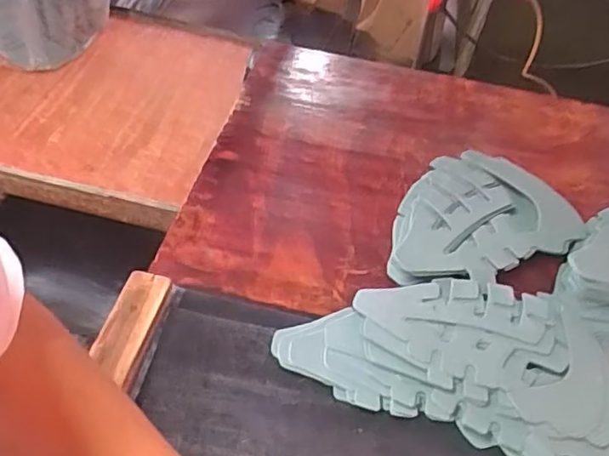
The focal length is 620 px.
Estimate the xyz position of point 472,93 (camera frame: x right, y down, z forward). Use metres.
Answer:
(0.207, -0.166, 0.759)

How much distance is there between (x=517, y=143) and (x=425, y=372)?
1.196ft

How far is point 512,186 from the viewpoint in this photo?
0.61 metres

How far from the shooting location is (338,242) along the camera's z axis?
1.861ft

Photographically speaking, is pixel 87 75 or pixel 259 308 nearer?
pixel 259 308

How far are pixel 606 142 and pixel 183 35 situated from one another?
755mm

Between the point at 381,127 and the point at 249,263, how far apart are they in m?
0.26

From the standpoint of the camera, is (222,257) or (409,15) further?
(409,15)

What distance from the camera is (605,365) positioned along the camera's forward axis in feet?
1.57

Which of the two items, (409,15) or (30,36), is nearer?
(30,36)

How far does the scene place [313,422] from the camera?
439mm

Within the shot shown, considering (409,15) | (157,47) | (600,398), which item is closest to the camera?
(600,398)

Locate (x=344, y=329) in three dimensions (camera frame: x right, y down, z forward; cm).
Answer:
(3.1, 7.9, 47.6)

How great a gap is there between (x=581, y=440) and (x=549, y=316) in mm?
106

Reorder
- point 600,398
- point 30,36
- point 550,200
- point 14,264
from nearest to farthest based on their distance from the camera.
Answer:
point 14,264 → point 600,398 → point 550,200 → point 30,36

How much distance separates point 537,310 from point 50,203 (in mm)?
640

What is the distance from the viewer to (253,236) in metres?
0.56

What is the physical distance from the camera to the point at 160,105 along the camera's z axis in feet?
3.33

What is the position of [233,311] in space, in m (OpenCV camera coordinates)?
(-0.058, 0.068, 0.499)

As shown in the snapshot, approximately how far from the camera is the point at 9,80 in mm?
1002

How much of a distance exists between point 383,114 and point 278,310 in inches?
12.37

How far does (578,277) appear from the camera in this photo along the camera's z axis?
536 millimetres

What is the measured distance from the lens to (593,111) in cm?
74.6
